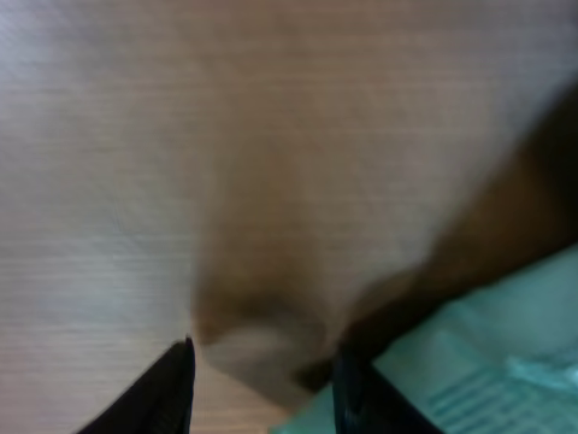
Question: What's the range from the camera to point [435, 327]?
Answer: 3.8 inches

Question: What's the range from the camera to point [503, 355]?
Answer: 3.7 inches

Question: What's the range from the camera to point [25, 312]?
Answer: 3.7 inches

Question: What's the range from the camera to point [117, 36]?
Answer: 2.7 inches

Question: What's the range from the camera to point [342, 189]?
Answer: 3.3 inches

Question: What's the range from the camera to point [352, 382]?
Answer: 2.9 inches

